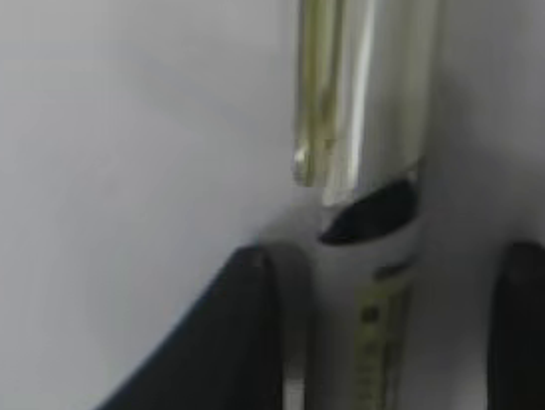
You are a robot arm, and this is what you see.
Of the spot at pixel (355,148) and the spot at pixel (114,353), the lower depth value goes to the spot at pixel (355,148).
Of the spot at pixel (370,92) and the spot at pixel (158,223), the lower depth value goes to the spot at pixel (370,92).
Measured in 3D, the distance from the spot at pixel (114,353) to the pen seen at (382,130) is 2 inches.
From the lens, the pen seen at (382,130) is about 4 inches away.
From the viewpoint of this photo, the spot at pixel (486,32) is 4 inches away.
